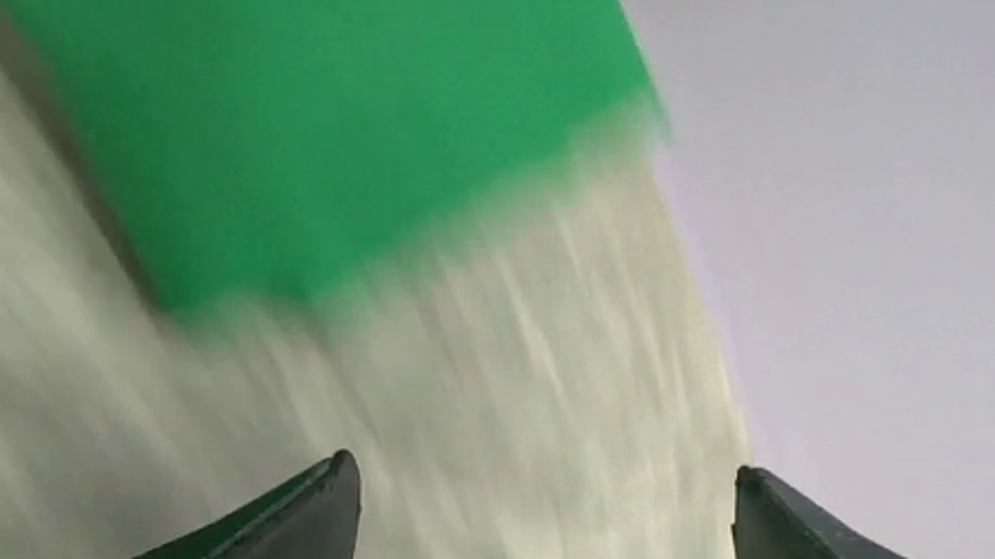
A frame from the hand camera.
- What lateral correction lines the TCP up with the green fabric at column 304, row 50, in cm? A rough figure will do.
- Left: 7 cm
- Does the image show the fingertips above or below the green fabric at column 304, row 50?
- Below
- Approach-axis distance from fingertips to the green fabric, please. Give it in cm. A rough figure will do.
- Roughly 13 cm
